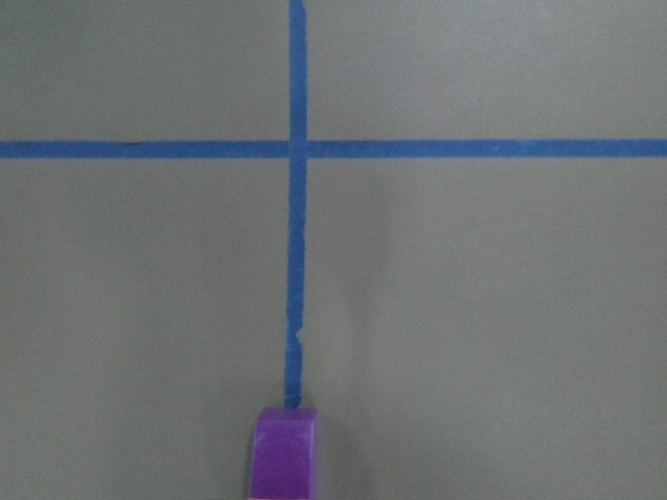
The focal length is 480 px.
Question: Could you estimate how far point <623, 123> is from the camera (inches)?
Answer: Approx. 10.5 in

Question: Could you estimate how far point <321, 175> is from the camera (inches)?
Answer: Approx. 10.7 in

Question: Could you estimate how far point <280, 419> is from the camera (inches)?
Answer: Approx. 9.9 in

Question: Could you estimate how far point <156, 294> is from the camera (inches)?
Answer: Approx. 10.8 in

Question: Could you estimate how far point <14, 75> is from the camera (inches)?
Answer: Approx. 11.1 in

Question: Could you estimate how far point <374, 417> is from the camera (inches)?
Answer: Approx. 10.5 in

